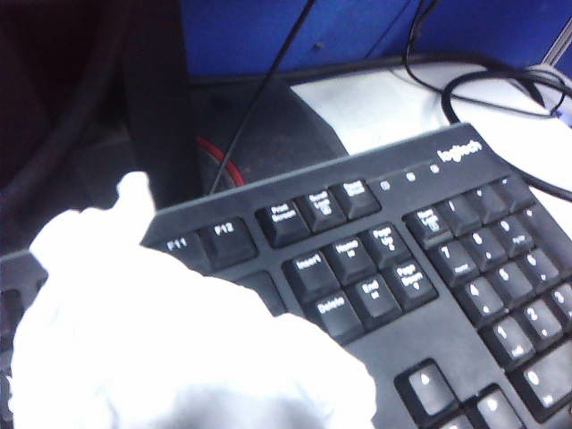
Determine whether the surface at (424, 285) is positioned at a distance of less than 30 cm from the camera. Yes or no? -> yes
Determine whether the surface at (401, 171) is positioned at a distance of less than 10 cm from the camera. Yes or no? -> no
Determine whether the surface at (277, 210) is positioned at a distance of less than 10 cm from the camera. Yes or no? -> no
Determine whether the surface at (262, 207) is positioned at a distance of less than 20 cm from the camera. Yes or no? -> yes
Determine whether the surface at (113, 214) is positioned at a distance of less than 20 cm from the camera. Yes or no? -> yes
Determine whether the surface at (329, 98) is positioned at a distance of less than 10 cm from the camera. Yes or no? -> no
